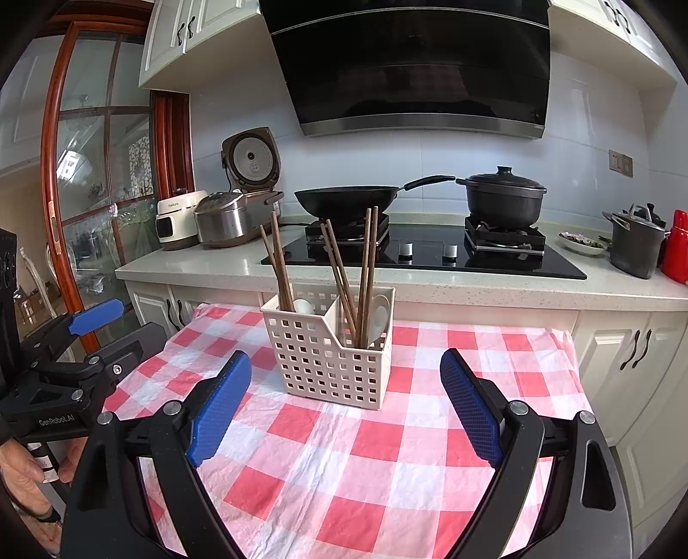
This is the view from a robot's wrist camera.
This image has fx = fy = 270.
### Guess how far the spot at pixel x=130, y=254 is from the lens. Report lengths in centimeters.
115.9cm

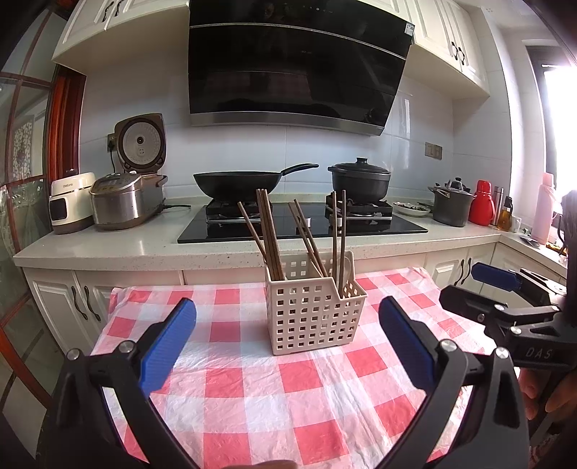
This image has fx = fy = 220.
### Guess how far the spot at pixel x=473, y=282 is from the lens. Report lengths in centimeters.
79.5cm

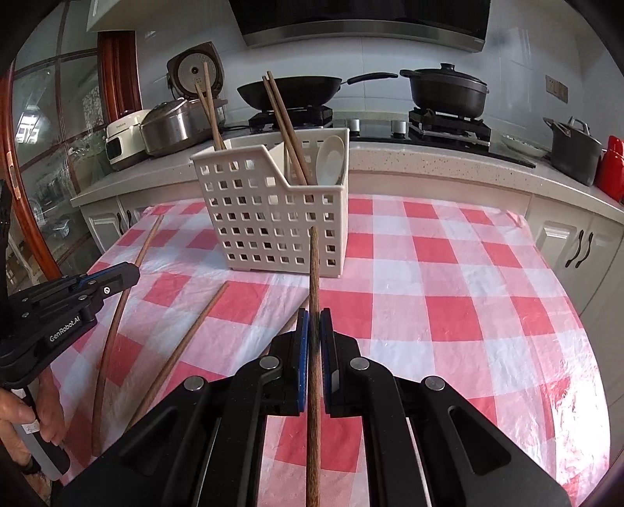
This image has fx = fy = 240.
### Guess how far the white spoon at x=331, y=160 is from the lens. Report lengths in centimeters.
25.0cm

